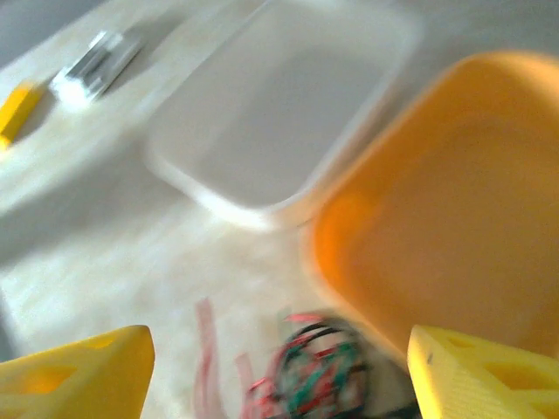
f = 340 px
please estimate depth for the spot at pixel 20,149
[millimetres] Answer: 403 millimetres
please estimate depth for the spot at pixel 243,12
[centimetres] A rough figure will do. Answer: 45 centimetres
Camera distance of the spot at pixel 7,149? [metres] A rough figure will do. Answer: 0.41 metres
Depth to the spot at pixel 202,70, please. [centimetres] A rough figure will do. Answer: 31 centimetres
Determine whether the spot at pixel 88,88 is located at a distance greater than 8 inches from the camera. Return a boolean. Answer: true
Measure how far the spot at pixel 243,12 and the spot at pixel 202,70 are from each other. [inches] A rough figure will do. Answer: 8 inches
